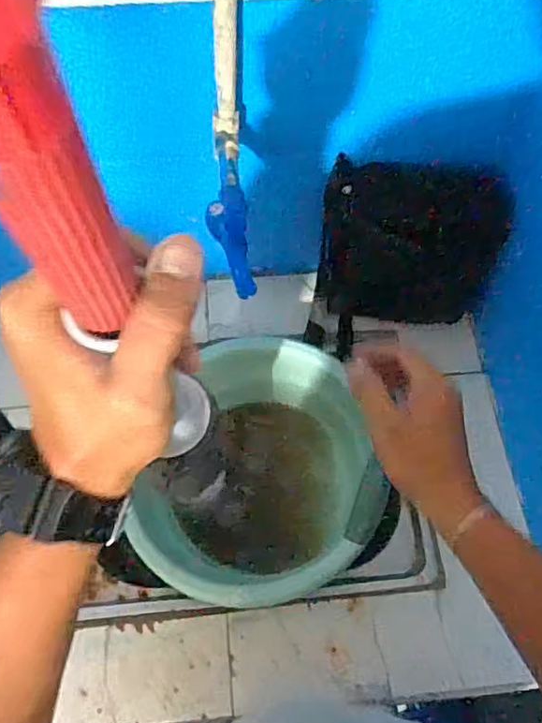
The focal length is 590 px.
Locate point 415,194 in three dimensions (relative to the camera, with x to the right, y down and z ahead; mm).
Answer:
(184, -213, 764)

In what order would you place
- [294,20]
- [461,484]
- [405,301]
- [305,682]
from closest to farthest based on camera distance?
[461,484], [294,20], [305,682], [405,301]

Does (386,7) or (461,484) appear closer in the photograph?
(461,484)

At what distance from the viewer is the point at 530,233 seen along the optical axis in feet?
2.269

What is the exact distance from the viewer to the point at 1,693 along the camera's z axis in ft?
0.836

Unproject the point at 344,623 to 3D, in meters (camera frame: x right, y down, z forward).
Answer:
(0.089, 0.317, 0.698)

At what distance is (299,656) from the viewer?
2.240ft

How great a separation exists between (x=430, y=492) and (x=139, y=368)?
0.287 m

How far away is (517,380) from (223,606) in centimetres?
46.3

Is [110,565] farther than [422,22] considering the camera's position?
Yes

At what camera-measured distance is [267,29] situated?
59.0 cm

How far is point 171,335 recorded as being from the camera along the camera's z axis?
0.746ft

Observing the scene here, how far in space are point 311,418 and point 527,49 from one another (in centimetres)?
48.2

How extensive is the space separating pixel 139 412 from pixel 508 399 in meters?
0.645

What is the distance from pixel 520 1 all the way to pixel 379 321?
0.405 meters

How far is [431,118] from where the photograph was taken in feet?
2.288

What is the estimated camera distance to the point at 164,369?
0.759 ft

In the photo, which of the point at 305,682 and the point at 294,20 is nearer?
the point at 294,20

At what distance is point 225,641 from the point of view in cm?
69.0

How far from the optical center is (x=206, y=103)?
0.612 meters

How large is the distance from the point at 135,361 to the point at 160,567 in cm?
56.4

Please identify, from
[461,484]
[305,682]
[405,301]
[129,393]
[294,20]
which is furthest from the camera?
[405,301]

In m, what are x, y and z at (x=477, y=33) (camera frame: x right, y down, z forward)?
(0.212, -0.335, 0.618)
